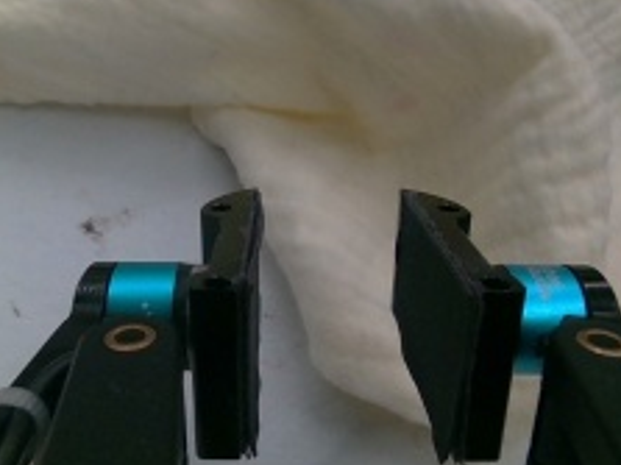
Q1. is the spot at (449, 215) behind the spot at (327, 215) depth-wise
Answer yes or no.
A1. No

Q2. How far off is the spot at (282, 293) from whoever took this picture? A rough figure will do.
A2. 6 in

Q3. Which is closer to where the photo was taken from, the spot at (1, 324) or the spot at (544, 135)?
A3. The spot at (1, 324)

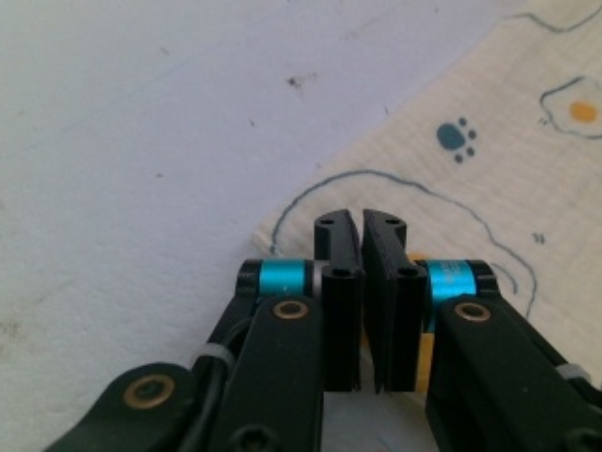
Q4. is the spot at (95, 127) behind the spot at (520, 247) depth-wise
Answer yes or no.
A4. Yes

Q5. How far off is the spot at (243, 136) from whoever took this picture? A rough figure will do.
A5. 6 in

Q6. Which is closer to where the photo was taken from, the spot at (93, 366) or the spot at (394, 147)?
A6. The spot at (93, 366)

